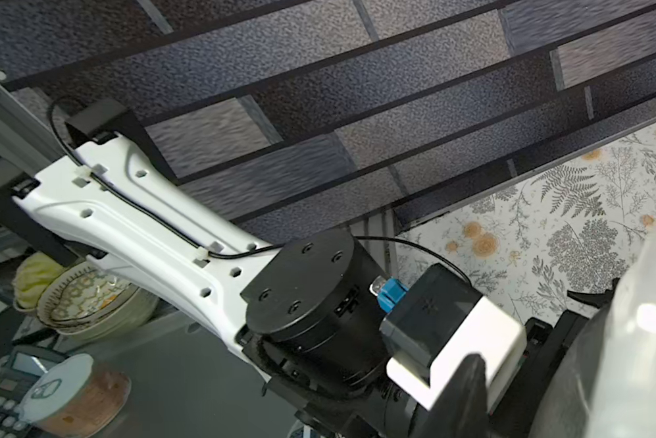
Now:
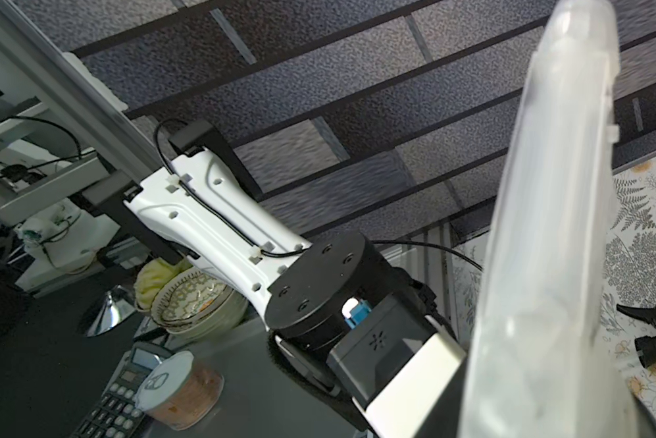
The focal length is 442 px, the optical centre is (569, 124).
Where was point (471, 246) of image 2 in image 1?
[416, 233]
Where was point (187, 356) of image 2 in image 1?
[86, 359]
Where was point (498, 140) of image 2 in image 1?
[447, 125]
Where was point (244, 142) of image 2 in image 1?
[157, 121]
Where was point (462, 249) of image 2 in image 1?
[406, 237]
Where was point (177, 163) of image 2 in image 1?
[85, 151]
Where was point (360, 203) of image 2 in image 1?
[294, 188]
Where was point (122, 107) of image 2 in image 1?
out of view
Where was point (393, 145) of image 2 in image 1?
[332, 128]
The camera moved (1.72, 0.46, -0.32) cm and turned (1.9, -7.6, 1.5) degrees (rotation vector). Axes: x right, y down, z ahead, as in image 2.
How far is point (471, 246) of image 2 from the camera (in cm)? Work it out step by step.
Match in image 1: (416, 233)
Lens distortion: small, but non-square pixels can throw off triangulation
Depth ≈ 74.1 cm
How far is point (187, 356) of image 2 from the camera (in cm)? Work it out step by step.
Match in image 1: (86, 359)
Lens distortion: small, but non-square pixels can throw off triangulation
Depth ≈ 63.9 cm
